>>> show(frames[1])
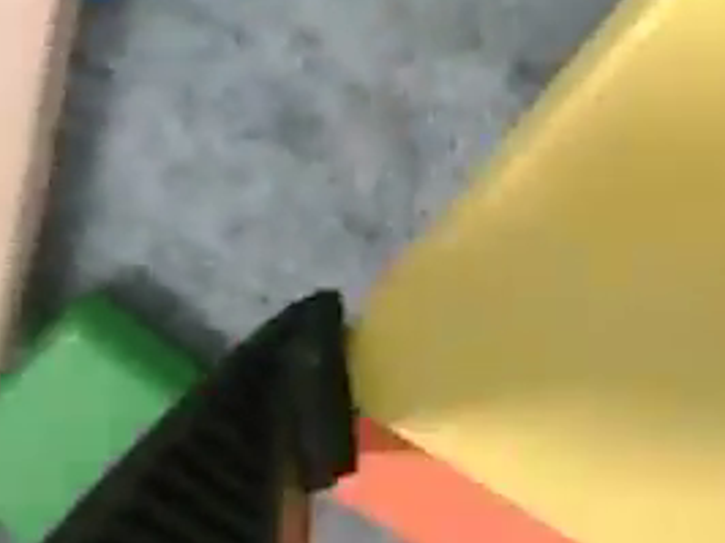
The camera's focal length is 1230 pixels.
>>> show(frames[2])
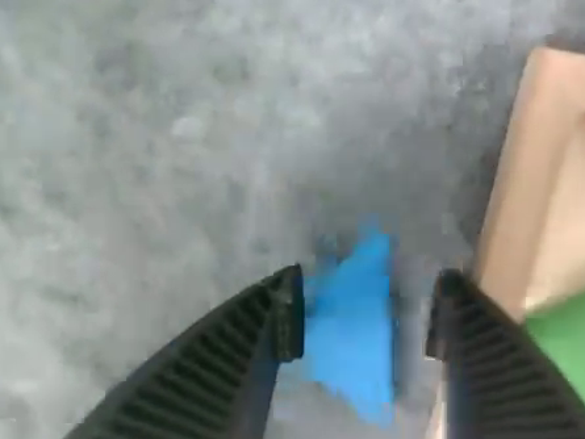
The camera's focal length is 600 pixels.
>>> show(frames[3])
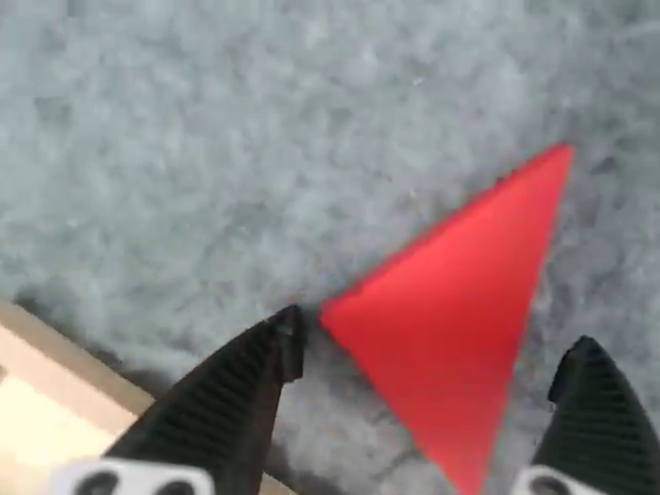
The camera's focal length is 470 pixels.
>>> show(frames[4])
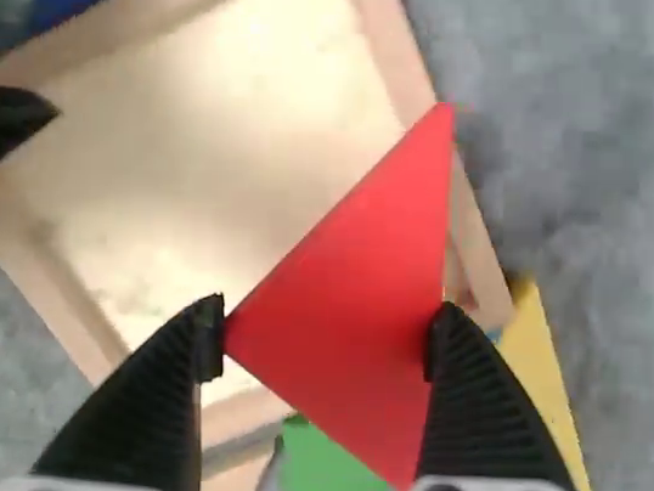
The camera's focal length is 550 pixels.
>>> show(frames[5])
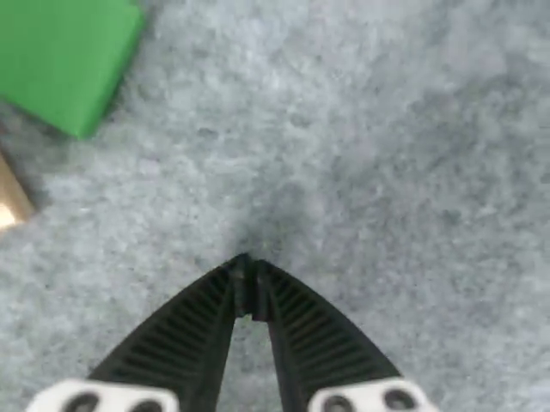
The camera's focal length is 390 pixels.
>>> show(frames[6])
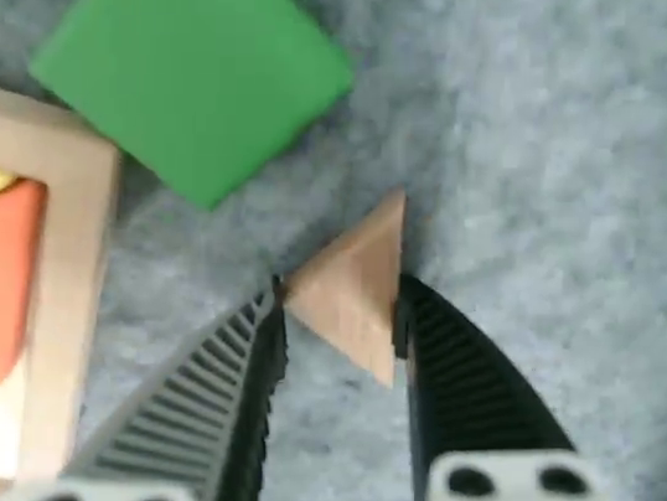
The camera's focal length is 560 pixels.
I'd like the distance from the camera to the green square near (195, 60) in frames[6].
Around 8.1 centimeters
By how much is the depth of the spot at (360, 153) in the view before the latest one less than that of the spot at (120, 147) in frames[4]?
3.2 centimeters
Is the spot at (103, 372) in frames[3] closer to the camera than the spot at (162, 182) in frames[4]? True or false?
True
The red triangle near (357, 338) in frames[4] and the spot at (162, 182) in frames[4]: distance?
Around 6.9 centimeters
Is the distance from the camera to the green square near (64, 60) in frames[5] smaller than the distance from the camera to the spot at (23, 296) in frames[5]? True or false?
True
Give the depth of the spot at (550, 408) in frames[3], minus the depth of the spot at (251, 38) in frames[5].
2.1 centimeters
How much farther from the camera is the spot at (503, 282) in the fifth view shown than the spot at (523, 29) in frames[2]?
2.3 centimeters
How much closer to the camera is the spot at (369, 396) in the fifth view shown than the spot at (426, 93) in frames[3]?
3.1 centimeters
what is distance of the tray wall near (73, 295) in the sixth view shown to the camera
Around 11.0 centimeters
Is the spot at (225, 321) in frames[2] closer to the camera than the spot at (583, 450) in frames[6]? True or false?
True
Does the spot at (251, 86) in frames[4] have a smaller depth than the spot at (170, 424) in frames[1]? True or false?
False
